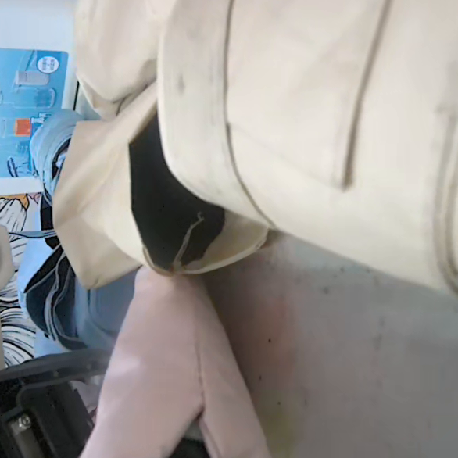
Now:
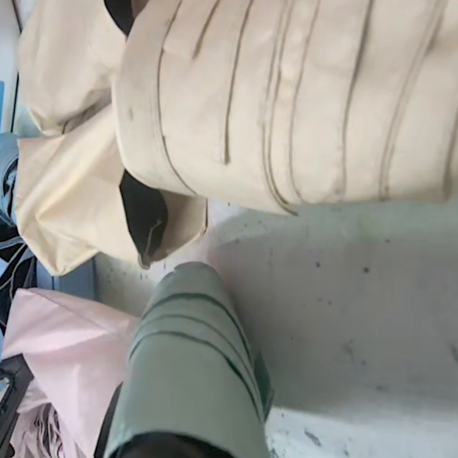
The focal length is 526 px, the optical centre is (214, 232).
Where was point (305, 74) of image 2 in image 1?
out of view
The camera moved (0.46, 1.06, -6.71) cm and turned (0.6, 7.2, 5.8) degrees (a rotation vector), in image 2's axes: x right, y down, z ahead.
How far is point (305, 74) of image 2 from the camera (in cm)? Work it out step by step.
In image 1: out of view, so can't triangulate
Estimated depth ≈ 11.5 cm
